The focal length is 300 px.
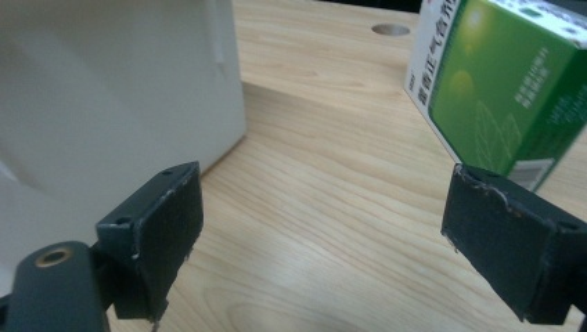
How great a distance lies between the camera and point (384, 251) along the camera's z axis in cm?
15.3

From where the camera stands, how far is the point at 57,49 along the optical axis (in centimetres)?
10.0

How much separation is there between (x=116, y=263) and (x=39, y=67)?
78mm

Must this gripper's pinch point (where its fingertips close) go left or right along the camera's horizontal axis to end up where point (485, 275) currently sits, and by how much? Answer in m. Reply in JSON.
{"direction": "right", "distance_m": 0.041}

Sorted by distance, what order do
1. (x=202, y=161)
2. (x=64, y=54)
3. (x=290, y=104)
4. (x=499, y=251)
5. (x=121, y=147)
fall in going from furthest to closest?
(x=290, y=104) → (x=202, y=161) → (x=121, y=147) → (x=64, y=54) → (x=499, y=251)

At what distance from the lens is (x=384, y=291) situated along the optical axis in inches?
5.43

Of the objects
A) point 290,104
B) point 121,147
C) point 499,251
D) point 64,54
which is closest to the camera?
point 499,251

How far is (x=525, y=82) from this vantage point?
137 millimetres

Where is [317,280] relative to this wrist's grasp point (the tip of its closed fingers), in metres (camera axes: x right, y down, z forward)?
(0.003, 0.048, 0.030)

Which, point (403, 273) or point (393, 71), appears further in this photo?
point (393, 71)

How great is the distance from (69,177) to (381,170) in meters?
0.166

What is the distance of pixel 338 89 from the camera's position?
10.98 inches

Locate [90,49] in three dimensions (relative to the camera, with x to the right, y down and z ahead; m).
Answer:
(-0.074, -0.042, 0.109)

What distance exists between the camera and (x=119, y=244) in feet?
0.201

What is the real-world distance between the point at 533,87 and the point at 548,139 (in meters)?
0.027

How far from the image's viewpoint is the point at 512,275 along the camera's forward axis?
69 mm

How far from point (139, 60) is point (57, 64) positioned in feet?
0.102

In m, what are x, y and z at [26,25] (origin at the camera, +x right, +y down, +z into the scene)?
(-0.081, -0.043, 0.091)

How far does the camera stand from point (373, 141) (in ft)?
0.721

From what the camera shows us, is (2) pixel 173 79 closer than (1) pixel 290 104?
Yes

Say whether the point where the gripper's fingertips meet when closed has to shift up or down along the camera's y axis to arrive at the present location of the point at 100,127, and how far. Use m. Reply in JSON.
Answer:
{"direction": "up", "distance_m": 0.022}

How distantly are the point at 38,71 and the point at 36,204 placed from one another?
0.048 m

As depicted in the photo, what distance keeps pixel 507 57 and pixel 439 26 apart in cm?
7.2

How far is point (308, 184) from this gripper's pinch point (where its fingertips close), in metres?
0.077

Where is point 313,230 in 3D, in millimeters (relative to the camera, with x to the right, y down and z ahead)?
(11, 35, 163)

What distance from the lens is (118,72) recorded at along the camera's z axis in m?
0.120

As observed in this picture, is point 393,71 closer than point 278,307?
No
